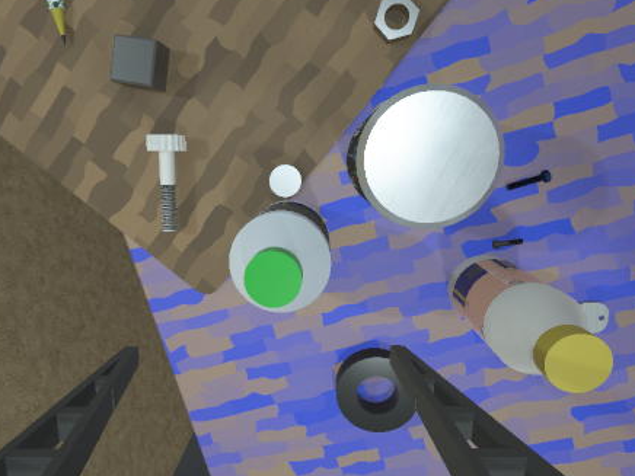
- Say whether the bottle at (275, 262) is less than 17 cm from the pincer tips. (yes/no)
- yes
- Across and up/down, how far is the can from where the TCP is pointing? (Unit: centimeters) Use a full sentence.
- To point right at the can, I need to shift 8.3 cm right and 6.8 cm up.
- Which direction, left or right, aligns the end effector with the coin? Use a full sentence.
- The side of the gripper that the coin is on is the right.
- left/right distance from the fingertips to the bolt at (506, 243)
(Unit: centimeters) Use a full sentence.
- The lateral offset of the bolt at (506, 243) from the gripper fingertips is 17.7 cm right.
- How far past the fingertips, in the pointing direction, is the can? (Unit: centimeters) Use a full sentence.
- The gripper's remaining advance to be level with the can is 8.7 cm.
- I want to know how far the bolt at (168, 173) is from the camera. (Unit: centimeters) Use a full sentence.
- The distance from the camera to the bolt at (168, 173) is 35.0 cm.
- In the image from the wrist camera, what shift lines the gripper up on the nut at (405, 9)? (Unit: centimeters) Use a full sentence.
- The lateral and vertical move bringing the gripper in line with the nut at (405, 9) is 9.5 cm right and 15.9 cm up.
